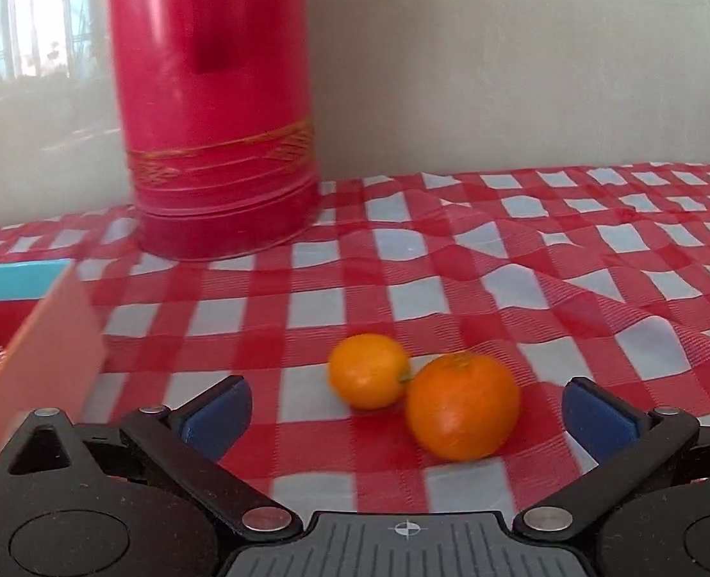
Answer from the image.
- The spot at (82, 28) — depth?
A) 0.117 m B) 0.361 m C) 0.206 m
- B)
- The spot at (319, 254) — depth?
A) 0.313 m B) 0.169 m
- A)
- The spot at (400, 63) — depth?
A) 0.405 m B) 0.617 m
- A)
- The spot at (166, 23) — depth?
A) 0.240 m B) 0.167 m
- A)
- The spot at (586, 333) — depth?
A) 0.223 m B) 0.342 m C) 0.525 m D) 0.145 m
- A)
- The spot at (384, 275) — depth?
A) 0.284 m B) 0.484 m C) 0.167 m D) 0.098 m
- A)
